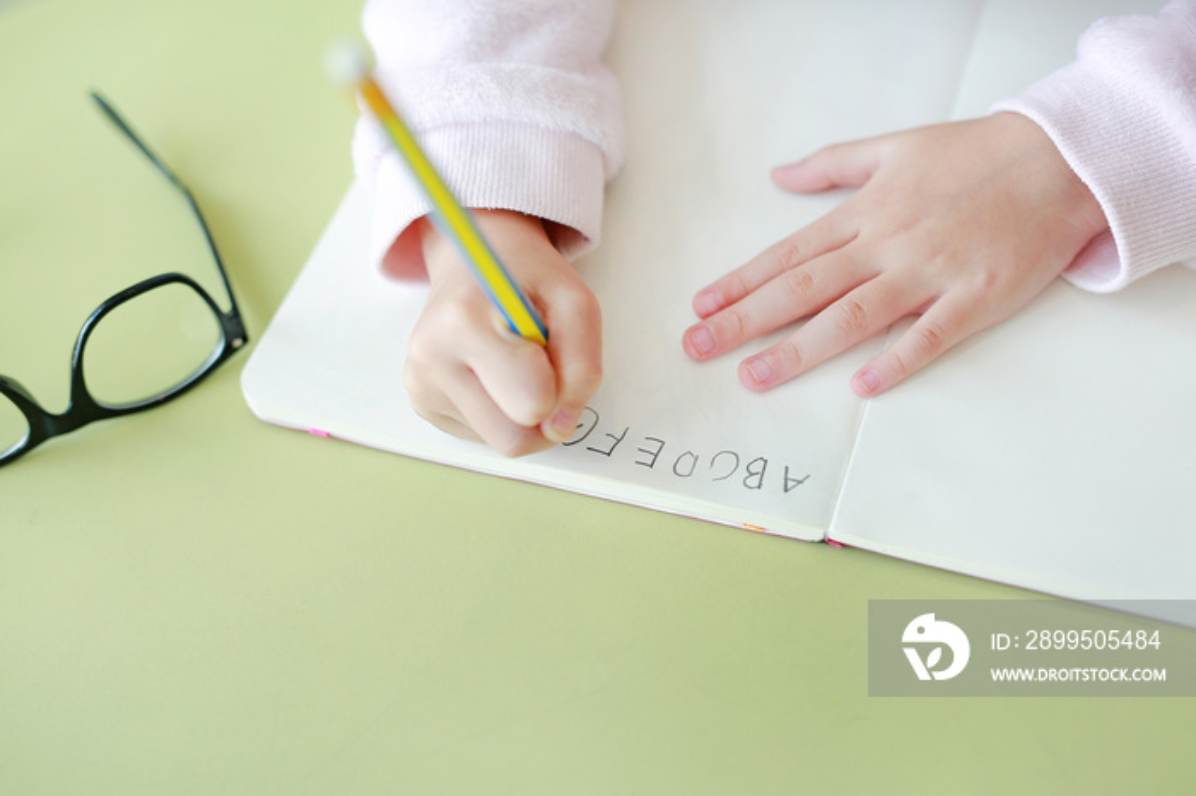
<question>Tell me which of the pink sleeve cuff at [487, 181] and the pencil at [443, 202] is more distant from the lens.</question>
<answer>My answer is the pink sleeve cuff.</answer>
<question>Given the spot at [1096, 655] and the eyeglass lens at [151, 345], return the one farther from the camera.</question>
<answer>The farther one is the eyeglass lens at [151, 345].</answer>
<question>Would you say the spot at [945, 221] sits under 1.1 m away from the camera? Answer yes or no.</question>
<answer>Yes.</answer>
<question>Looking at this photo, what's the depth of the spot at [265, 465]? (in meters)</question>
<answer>Approximately 0.471 m.</answer>
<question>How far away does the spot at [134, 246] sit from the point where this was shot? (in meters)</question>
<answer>That's 0.533 m.</answer>
